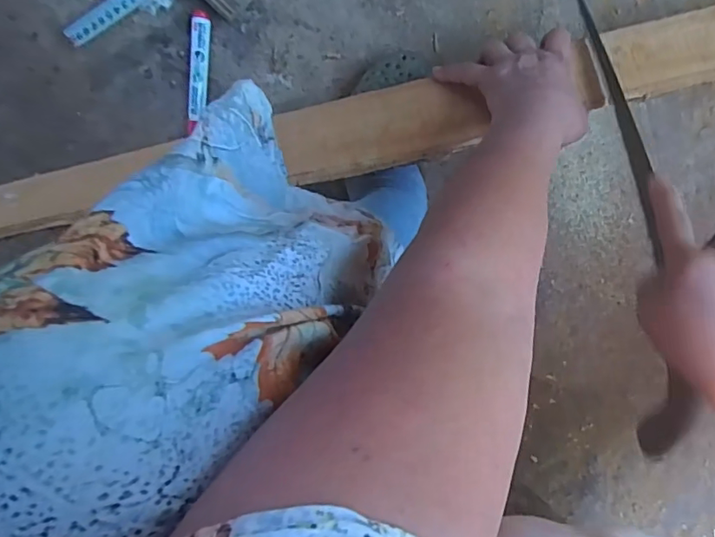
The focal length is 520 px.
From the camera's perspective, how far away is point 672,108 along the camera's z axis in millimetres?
477

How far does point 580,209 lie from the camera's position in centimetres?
51.3

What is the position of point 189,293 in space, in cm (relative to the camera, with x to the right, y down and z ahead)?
(-5.4, 0.8, 18.7)

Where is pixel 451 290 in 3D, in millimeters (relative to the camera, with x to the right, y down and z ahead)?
(39, 8, 205)

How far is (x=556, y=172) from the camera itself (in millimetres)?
513

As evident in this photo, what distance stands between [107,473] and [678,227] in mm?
337

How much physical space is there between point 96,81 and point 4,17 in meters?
0.128

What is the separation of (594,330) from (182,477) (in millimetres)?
474

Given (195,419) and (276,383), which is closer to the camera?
(195,419)

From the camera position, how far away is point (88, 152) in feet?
2.061

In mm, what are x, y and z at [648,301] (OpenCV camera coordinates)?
(197, 22, 327)

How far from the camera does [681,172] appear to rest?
483mm

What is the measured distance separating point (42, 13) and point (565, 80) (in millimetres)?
560

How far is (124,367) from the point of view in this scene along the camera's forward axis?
0.515 feet

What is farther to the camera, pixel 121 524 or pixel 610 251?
pixel 610 251

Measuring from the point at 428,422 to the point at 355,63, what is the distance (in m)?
0.463

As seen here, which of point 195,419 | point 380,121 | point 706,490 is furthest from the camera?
point 706,490

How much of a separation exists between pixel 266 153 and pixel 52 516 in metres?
0.216

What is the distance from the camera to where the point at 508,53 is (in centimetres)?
42.2

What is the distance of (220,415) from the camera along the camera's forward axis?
0.175m

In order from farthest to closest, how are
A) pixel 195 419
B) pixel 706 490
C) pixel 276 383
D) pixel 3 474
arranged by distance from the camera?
1. pixel 706 490
2. pixel 276 383
3. pixel 195 419
4. pixel 3 474

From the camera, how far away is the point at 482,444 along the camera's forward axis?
16.0 centimetres

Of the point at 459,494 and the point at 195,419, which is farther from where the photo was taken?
the point at 195,419
